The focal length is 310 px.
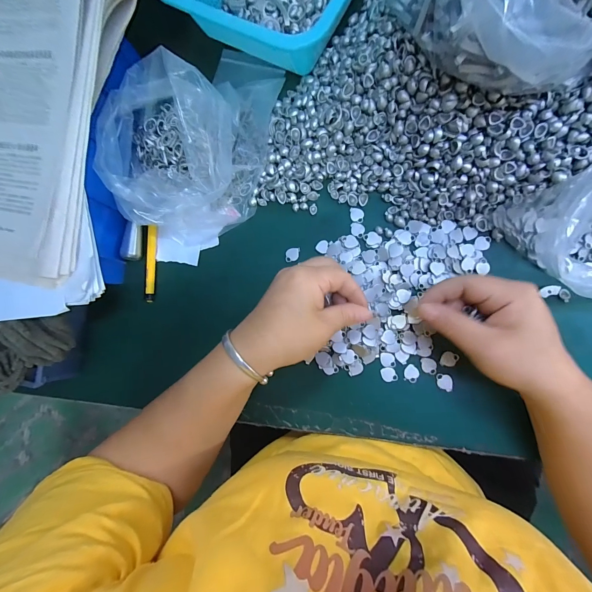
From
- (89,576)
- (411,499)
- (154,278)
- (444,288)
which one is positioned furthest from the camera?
(154,278)

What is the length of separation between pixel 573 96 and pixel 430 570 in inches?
14.05

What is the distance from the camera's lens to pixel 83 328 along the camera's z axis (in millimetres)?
353

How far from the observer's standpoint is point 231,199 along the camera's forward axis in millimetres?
337

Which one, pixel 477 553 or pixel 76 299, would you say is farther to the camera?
pixel 76 299

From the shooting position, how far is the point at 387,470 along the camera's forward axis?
23.2 cm

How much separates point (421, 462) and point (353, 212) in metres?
0.25

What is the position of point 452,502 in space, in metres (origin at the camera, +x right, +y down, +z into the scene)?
(0.107, 0.141, 0.211)

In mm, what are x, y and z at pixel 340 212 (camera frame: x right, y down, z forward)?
(46, -87, 323)

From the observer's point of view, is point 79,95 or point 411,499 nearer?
point 411,499

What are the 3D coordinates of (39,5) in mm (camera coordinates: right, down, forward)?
(-207, -235, 250)

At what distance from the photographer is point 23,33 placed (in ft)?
0.84

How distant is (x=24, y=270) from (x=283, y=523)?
27.9 cm

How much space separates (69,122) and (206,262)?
16.2 cm

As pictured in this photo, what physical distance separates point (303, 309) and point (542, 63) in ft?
0.80

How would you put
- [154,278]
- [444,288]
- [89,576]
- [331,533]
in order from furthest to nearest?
[154,278], [444,288], [331,533], [89,576]

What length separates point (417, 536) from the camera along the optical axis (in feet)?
0.61

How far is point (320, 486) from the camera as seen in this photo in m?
0.20

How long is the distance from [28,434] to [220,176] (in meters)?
1.57

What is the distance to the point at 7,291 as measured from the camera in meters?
0.27

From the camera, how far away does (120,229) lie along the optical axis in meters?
0.33

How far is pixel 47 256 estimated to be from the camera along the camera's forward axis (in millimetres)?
250

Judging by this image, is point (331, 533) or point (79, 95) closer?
point (331, 533)
